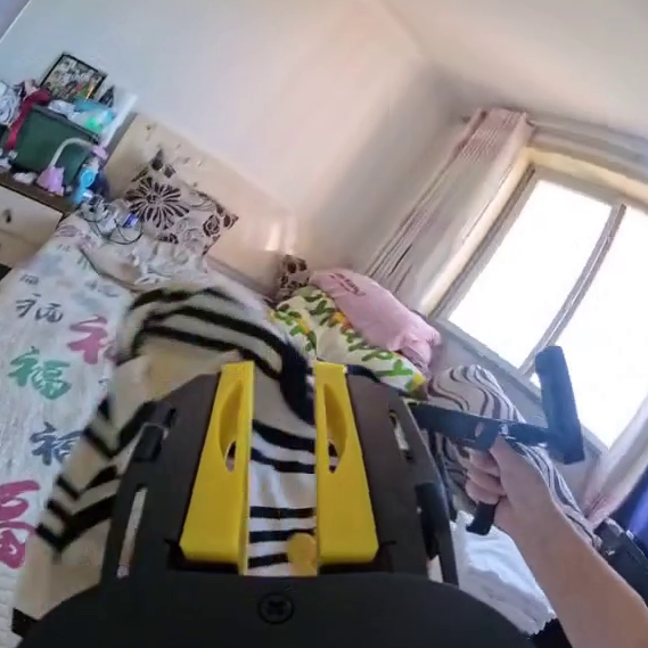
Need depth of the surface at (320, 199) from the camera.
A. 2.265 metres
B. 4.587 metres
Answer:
A.
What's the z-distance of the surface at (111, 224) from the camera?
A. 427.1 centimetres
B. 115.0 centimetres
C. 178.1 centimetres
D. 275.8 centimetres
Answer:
B.
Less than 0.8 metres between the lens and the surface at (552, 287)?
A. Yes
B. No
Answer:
B.
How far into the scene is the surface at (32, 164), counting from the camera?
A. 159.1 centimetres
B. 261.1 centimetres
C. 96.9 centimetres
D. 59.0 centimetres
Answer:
C.
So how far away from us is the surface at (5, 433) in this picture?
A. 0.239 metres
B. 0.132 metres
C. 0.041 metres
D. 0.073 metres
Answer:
A.
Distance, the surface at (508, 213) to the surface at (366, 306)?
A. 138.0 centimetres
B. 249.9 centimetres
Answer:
A.
